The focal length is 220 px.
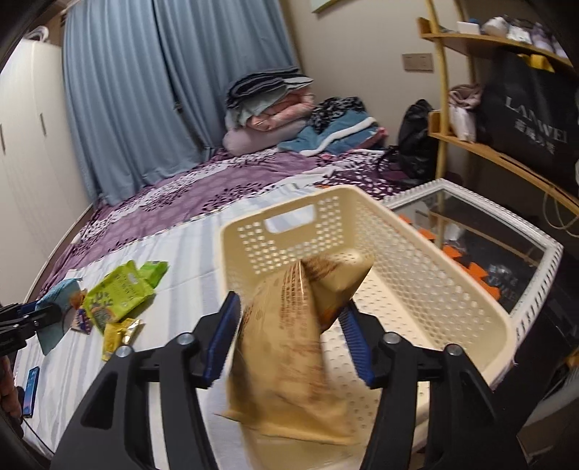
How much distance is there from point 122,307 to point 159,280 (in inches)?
4.04

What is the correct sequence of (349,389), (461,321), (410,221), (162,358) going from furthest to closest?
(410,221) > (349,389) > (461,321) > (162,358)

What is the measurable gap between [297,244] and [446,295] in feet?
0.698

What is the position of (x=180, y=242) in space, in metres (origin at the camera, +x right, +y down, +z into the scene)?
(-0.276, 0.012, 0.518)

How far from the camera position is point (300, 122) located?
129.0 centimetres

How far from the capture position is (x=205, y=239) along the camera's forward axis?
1.620 ft

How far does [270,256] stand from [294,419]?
26.0 cm

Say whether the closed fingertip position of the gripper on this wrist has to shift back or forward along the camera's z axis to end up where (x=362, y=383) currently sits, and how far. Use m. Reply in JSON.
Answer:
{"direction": "forward", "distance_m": 0.051}

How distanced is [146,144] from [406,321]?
1751 millimetres

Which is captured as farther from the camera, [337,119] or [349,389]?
[337,119]

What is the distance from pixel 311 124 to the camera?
47.20 inches

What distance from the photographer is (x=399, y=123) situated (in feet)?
3.047

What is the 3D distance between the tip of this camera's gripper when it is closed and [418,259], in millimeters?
145

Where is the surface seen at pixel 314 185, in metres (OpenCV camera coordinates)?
(0.097, -0.199, 0.818)

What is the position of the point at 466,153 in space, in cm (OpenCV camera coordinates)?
(69.6, -33.1, 61.4)

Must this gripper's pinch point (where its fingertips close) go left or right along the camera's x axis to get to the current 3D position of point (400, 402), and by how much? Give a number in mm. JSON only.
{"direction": "right", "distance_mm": 30}

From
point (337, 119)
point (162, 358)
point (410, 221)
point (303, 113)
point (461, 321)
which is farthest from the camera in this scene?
point (303, 113)

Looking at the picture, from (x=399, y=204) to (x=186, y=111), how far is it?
1.475 meters

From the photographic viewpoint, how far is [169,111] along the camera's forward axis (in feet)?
3.912

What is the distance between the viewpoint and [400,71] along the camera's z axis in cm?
73.0

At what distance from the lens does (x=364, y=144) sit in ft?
3.506

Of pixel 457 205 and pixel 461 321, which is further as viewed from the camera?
pixel 457 205

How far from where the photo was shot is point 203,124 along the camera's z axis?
1371 mm

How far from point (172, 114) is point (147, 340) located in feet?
4.873

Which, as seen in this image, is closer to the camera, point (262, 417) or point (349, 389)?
point (262, 417)

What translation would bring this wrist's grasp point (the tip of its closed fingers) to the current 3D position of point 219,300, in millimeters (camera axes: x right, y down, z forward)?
(-107, 57, 188)

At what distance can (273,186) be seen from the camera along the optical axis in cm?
88.9
